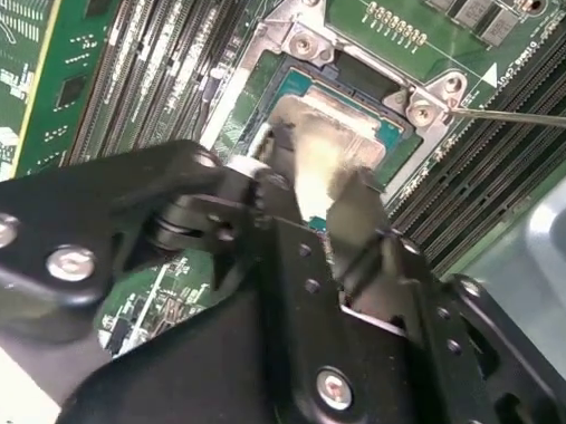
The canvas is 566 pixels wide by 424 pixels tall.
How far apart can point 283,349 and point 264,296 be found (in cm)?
1.5

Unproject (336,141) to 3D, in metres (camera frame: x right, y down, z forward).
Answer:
(0.018, -0.024, 0.150)

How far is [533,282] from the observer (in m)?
0.166

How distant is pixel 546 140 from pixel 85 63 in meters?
0.157

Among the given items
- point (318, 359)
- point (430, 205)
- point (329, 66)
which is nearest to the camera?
point (318, 359)

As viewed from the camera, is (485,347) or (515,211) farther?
(515,211)

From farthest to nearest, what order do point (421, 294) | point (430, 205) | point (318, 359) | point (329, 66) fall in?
point (430, 205), point (329, 66), point (421, 294), point (318, 359)

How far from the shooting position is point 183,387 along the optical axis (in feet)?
0.195

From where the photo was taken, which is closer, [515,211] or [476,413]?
[476,413]

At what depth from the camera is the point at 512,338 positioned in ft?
0.340

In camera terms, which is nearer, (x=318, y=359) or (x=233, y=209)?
(x=318, y=359)

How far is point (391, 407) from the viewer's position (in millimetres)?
74

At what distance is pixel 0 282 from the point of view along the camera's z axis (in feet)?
0.191

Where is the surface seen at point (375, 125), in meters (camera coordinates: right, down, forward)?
(0.032, -0.030, 0.150)

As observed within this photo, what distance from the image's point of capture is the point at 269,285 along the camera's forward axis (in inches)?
3.17

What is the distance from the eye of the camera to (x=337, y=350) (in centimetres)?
7.0

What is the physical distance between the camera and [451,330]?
90 millimetres

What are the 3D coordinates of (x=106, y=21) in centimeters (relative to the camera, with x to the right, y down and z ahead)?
(-5.2, -5.6, 12.9)

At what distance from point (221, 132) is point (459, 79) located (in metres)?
0.083

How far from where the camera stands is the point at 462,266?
0.638 feet

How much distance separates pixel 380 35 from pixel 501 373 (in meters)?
0.102

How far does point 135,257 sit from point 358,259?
0.062m

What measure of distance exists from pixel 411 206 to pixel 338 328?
0.111 metres
